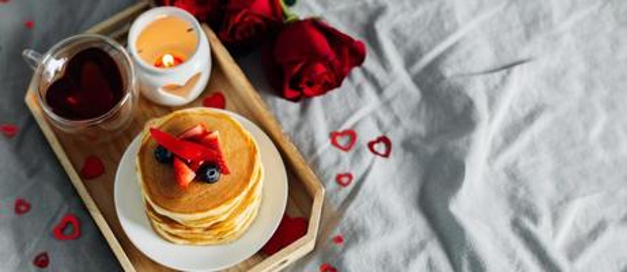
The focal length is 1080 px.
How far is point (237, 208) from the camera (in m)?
0.859
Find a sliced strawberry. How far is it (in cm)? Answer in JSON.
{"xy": [184, 147], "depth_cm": 82.4}
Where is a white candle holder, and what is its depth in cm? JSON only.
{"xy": [176, 75], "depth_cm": 90.2}
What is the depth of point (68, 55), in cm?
92.6
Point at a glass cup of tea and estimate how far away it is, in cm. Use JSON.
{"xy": [86, 86], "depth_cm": 91.5}
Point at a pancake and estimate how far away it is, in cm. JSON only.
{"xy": [200, 196], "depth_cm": 84.1}
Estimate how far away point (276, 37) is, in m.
0.976
